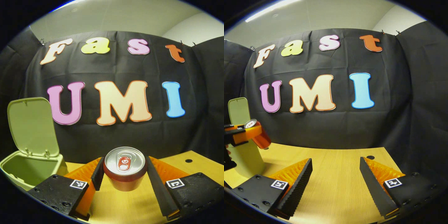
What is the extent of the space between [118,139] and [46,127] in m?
0.461

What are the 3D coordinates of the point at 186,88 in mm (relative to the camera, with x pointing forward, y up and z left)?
(587, 216, -563)

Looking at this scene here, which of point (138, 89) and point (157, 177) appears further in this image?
point (138, 89)

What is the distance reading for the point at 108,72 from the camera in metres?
0.615

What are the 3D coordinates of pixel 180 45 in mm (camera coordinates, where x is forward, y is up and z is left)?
(595, 780, -640)

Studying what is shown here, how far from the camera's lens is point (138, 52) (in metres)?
0.622

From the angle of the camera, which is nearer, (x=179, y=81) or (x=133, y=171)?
(x=133, y=171)

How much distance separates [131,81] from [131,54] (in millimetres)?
263

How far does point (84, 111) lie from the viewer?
60.9 cm

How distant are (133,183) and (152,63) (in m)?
0.776

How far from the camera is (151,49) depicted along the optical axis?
2.008 feet

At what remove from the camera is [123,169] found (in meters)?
0.103

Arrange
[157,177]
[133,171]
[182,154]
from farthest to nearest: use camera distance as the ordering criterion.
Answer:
[182,154] → [133,171] → [157,177]

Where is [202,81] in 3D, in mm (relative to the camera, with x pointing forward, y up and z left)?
(543, 302, -749)

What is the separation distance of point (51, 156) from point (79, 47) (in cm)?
83.1

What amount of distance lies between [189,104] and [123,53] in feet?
2.179

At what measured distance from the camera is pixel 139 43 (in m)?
0.622

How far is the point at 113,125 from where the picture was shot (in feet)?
2.004

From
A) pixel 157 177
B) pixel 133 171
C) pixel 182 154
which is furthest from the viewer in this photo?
pixel 182 154

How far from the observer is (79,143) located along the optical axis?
62.2 centimetres

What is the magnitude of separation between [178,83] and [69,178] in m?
0.819

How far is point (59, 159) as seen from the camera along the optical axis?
244 mm

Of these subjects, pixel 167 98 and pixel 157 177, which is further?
pixel 167 98
